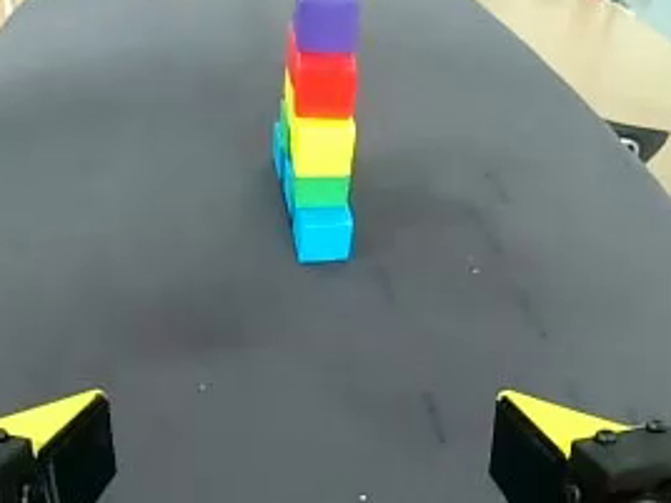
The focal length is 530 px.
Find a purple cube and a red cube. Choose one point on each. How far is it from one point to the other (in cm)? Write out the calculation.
Purple cube: pixel (324, 6), depth: about 24.3 cm
Red cube: pixel (324, 81), depth: about 26.1 cm
Offset across the image: about 3.4 cm
Depth offset = 26.1 - 24.3 = 1.8 cm
Total distance = sqrt(offset across the image^2 + depth offset^2) = sqrt(3.4^2 + 1.8^2) = 3.8 cm
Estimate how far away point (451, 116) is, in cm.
45.7
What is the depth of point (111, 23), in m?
0.579
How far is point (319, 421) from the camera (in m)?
0.240
